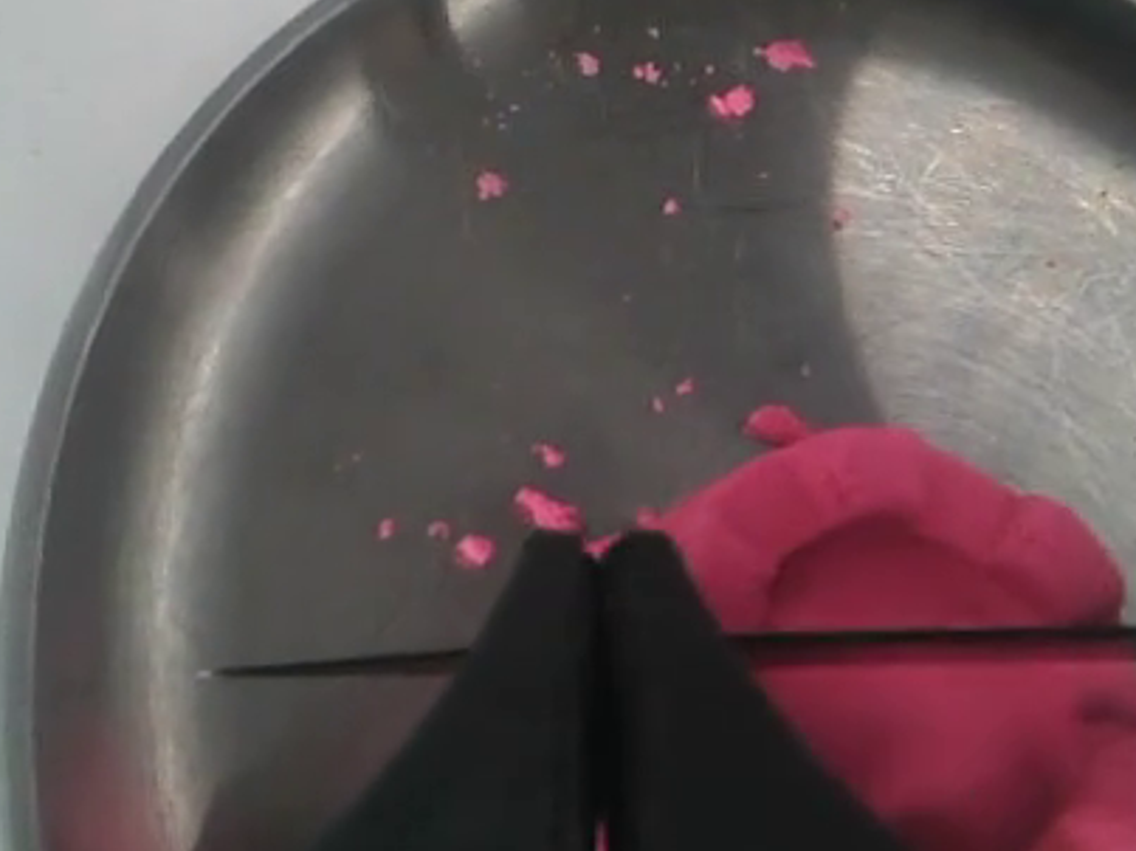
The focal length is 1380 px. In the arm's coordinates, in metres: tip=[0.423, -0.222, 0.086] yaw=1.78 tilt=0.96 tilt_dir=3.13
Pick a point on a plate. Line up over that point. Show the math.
Plate: pixel (1021, 229)
Spot straight below the gripper: (432, 793)
Gap right in the picture ≈ 0.103 m
Gap up in the picture ≈ 0.105 m
Picture right, in the arm's axes = (cos(yaw), sin(yaw)) = (cos(1.78), sin(1.78)) = (-0.208, 0.978)
Picture up, in the arm's axes = (-sin(yaw), cos(yaw)) = (-0.978, -0.208)
Move = gap right · picture right + gap up · picture up = 0.103 · (-0.208, 0.978) + 0.105 · (-0.978, -0.208) = (-0.124, 0.079) m
Target = tip + move = (0.423, -0.222) + (-0.124, 0.079) = (0.299, -0.143) m
Length of the move = √((-0.124)² + 0.079²) = 0.147 m
Lined up before moving (within 0.02 m)? 0.147 ≥ 0.02, so no
